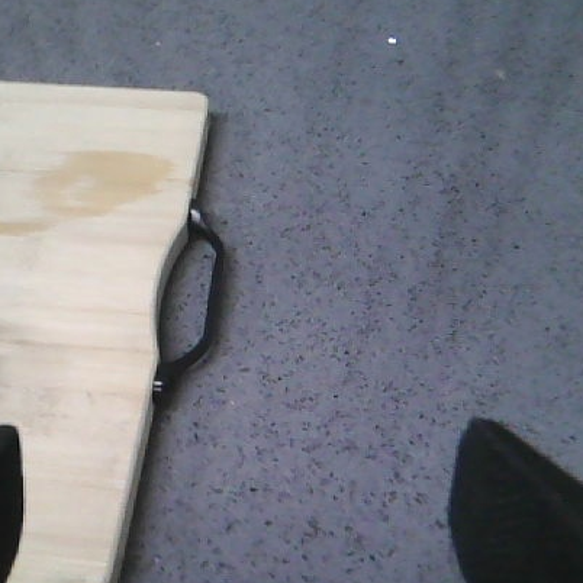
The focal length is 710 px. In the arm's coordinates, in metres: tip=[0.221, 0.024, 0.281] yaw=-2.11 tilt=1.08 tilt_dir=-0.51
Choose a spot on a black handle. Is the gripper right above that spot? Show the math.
Black handle: pixel (171, 370)
Going straight down, the gripper lands: below the picture
Offset right in the picture ≈ -0.041 m
Offset up in the picture ≈ 0.117 m
Picture right, in the arm's axes = (cos(yaw), sin(yaw)) = (cos(-2.11), sin(-2.11)) = (-0.513, -0.858)
Picture up, in the arm's axes = (-sin(yaw), cos(yaw)) = (0.858, -0.513)
Move = offset right × picture right + offset up × picture up = -0.041 × (-0.513, -0.858) + 0.117 × (0.858, -0.513) = (0.121, -0.025) m
Target = tip + move = (0.221, 0.024) + (0.121, -0.025) = (0.342, -0.001) m
Distance to move = √(0.121² + (-0.025)²) = 0.124 m
Lined up (within 0.02 m)? 0.124 ≥ 0.02, so no
